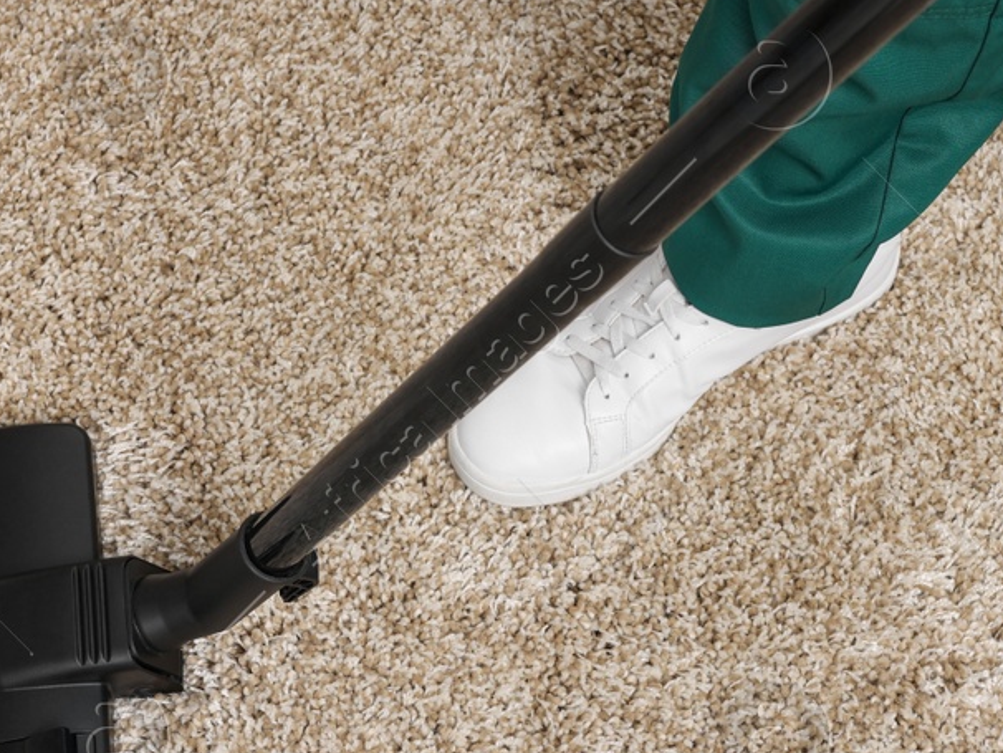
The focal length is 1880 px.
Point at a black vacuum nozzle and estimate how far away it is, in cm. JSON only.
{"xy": [65, 641], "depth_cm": 106.9}
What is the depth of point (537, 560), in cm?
115.8
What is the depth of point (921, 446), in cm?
118.9
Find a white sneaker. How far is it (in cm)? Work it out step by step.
Position in the image: (616, 384)
Endpoints: (457, 469), (896, 242)
Span in the image = sqrt((896 - 457)^2 + (469 - 242)^2) = 494 px
Real span ≈ 30.1 cm
Distance from the camera = focal length * real span / span in the image = 1880 * 30.1 / 494 = 114.6 cm
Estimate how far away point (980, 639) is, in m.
1.15
